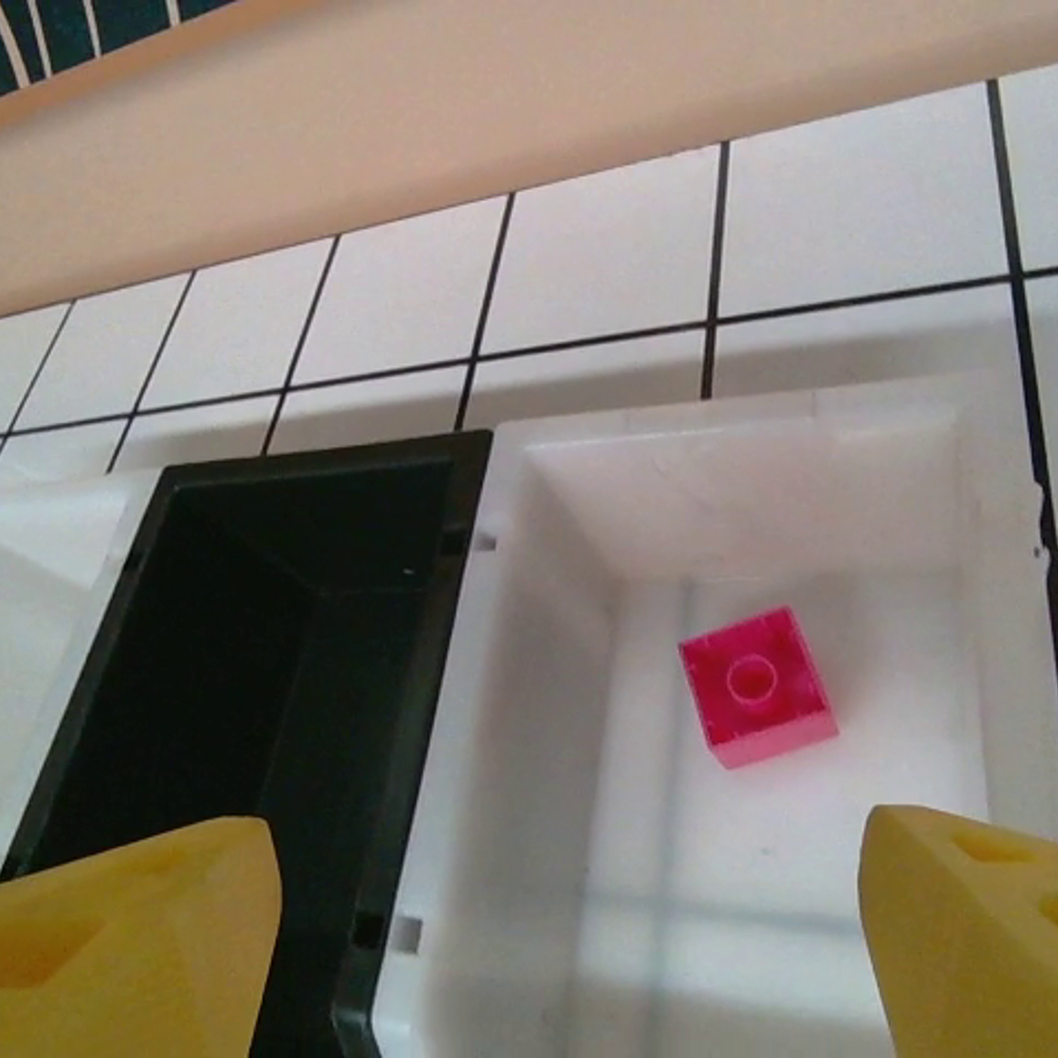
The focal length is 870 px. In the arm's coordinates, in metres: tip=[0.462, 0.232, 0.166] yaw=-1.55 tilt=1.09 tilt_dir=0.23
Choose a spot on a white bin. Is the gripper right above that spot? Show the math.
White bin: at (765, 430)
Going straight down, the gripper lands at: (801, 996)
Gap right in the image: about 0.024 m (as if seen from straight overhead; perspective puts the point's pixel left of the landing spot)
Gap up in the image: about 0.107 m
Image right, in the arm's axes = (cos(yaw), sin(yaw)) = (cos(-1.55), sin(-1.55)) = (0.021, -1.000)
Image up, in the arm's axes = (-sin(yaw), cos(yaw)) = (1.000, 0.021)
Move = gap right * image right + gap up * image up = 0.024 * (0.021, -1.000) + 0.107 * (1.000, 0.021) = (0.108, -0.022) m
Goal = tip + move = (0.462, 0.232) + (0.108, -0.022) = (0.570, 0.210) m
Length of the move = sqrt(0.108^2 + (-0.022)^2) = 0.110 m
Lined up (within 0.02 m)? 0.110 >= 0.02, so no
